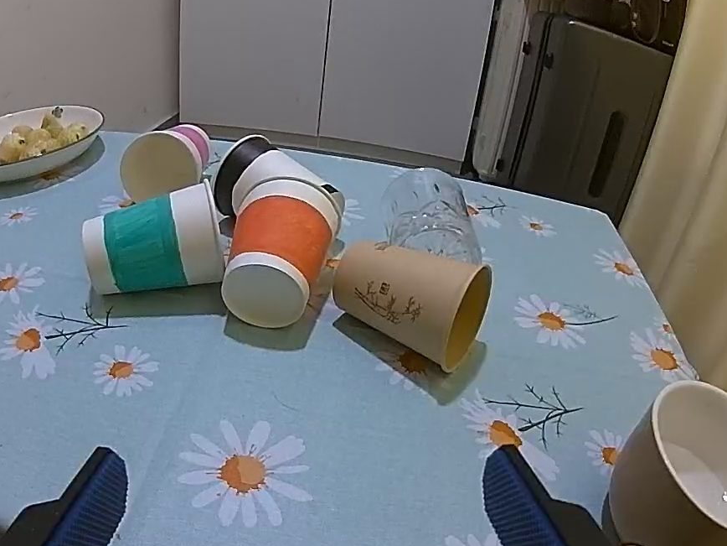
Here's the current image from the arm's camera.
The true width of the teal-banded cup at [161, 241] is 6 cm.
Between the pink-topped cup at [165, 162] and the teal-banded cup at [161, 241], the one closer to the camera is the teal-banded cup.
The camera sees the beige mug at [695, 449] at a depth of 23 cm.
